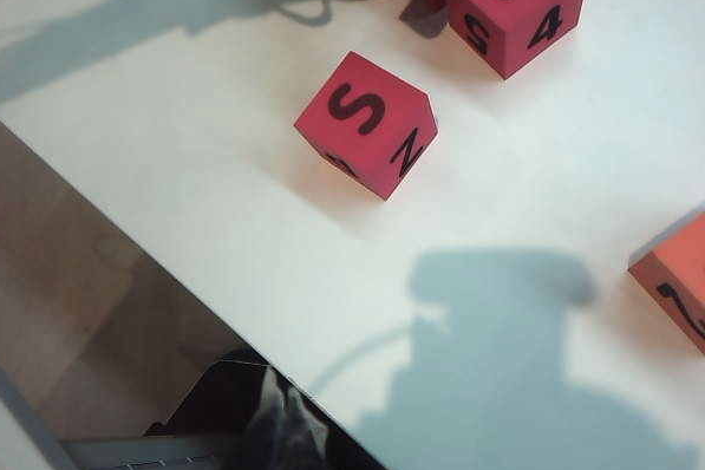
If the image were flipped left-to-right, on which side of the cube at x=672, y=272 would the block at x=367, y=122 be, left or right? Right.
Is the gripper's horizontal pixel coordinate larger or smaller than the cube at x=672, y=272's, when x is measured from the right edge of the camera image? Larger.
